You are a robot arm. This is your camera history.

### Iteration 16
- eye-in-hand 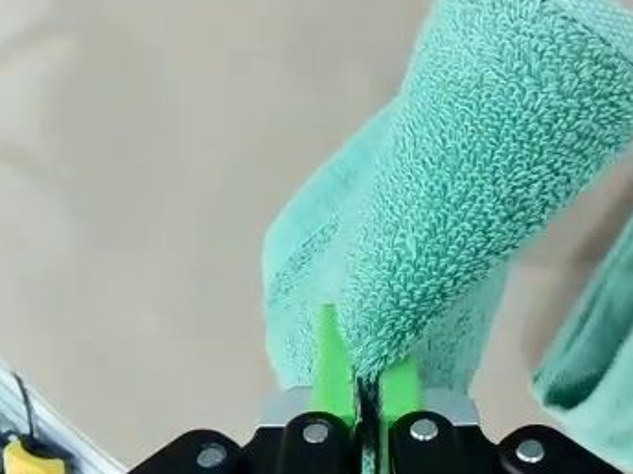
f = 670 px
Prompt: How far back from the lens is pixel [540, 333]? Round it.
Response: 37cm.

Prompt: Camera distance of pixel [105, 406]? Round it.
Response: 55cm.

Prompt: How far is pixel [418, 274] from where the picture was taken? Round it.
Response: 14cm.


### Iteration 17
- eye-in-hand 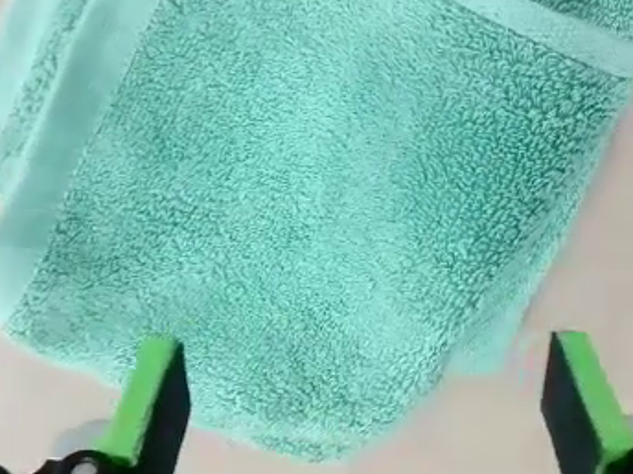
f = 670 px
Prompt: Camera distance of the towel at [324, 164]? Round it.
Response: 21cm.

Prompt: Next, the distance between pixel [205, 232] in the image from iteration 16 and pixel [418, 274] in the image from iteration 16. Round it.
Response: 34cm.

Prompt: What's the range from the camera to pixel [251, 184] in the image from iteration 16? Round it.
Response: 44cm.

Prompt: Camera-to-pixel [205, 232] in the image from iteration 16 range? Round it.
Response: 46cm.

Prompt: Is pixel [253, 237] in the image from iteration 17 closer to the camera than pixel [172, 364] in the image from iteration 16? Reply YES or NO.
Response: YES.

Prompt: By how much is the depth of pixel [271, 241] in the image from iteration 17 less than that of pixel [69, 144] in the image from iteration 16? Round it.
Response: 28cm.

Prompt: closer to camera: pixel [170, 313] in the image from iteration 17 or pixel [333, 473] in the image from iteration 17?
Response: Pixel [170, 313] in the image from iteration 17.

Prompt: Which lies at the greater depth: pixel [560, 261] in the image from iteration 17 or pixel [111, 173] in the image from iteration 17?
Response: Pixel [560, 261] in the image from iteration 17.

